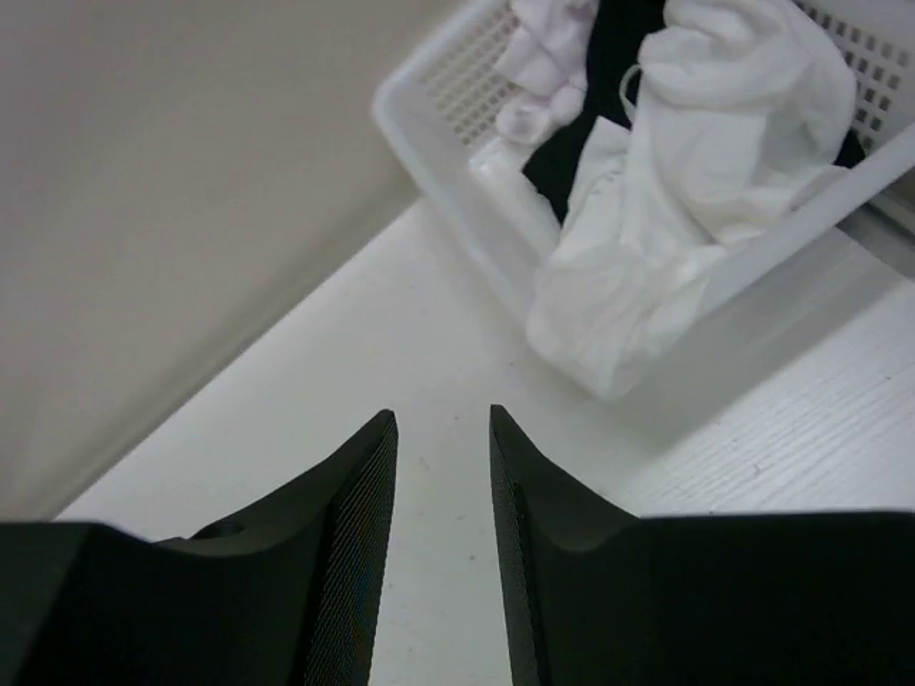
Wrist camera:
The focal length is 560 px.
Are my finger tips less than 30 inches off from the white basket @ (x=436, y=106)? yes
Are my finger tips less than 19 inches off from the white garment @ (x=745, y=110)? yes
